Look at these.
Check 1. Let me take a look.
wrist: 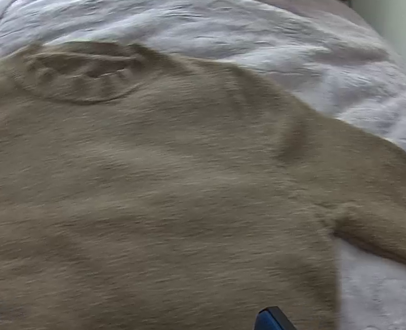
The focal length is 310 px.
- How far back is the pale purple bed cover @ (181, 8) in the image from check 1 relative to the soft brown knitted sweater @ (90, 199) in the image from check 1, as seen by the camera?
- 7.0 inches
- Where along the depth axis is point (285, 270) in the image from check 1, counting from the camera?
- 7.9 inches
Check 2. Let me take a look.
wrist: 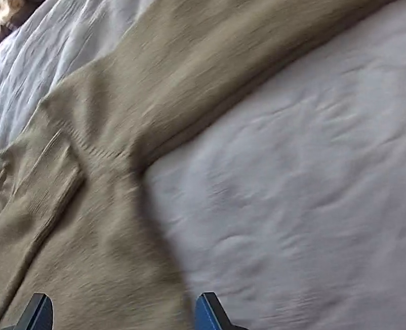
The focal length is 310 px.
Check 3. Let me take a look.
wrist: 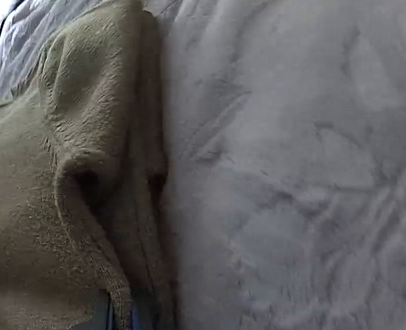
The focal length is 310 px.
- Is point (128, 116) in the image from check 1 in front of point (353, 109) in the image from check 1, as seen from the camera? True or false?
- true
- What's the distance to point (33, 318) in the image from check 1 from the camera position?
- 5.7 inches
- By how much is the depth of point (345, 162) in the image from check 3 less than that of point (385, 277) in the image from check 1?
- 5.2 inches
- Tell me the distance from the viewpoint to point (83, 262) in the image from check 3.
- 4.9 inches
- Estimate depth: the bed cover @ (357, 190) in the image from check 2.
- 4.0 inches
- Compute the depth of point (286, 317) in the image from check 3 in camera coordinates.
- 2.9 inches
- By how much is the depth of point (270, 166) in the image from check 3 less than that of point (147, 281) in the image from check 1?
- 3.1 inches
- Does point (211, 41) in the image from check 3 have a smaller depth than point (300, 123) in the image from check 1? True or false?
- true
